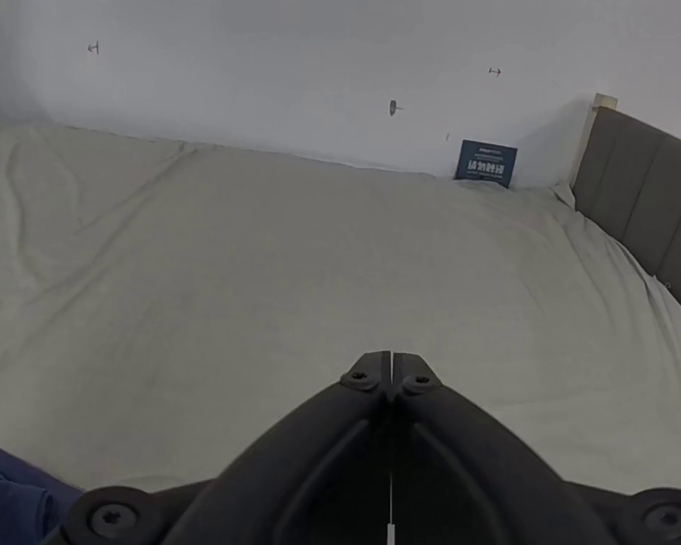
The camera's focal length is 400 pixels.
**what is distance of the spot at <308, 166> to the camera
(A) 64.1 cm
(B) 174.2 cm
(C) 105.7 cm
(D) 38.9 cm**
C

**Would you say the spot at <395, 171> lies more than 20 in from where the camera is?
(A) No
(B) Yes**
B

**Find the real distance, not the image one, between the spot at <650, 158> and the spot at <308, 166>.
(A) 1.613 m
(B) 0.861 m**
B

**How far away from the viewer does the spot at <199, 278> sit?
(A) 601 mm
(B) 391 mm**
A

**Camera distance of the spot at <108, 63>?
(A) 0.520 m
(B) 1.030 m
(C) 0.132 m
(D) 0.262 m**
B

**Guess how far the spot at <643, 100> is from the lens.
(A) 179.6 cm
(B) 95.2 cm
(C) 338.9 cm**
B

